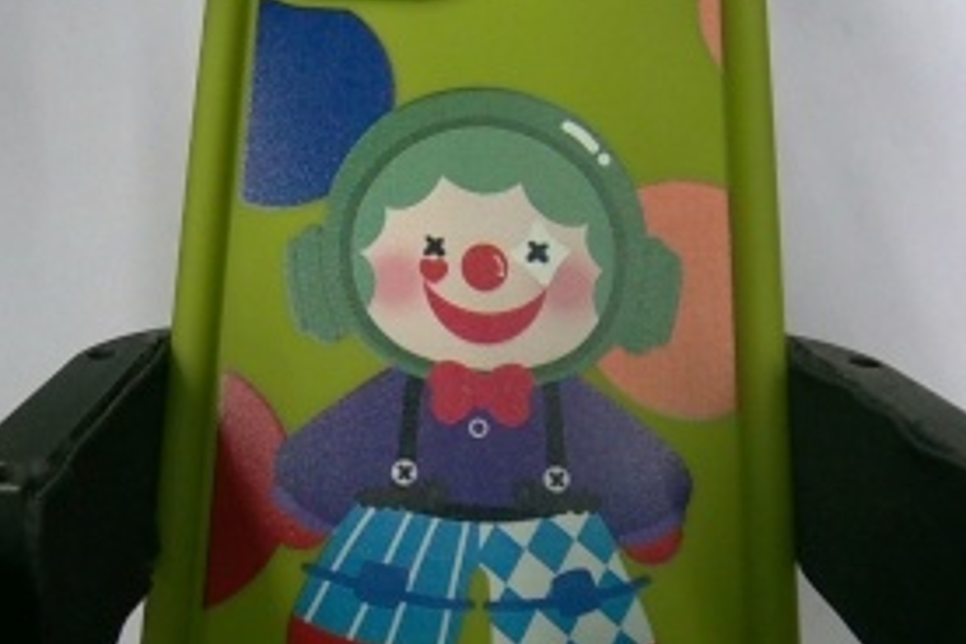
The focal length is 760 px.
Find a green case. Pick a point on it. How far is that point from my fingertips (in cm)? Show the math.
Where the fingertips would meet: pixel (451, 359), depth ≈ 11.2 cm
Green case: pixel (477, 474), depth ≈ 8.2 cm
Ahead = object depth − fingertip depth = 8.2 − 11.2 = -3.0 cm
Right of the fingertips ≈ 0.0 cm
Down from the fingertips ≈ 1.1 cm
Distance = √(ahead² + right² + down²) = √((-3.0)² + 0.0² + 1.1²) = 3.2 cm
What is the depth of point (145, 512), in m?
0.078
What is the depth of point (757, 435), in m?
0.081
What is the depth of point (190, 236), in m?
0.086
